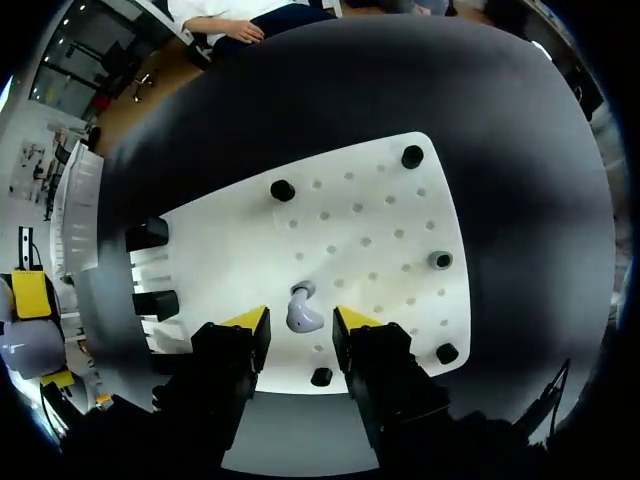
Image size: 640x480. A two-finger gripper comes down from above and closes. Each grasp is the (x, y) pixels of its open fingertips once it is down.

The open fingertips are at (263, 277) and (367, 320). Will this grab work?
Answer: Yes

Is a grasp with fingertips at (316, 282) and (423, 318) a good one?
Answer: No

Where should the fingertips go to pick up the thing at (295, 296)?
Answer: [[284, 319], [333, 284]]

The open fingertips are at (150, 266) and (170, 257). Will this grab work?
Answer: No

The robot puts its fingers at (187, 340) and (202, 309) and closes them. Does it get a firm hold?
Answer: No

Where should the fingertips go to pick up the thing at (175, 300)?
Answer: [[173, 280], [181, 324]]

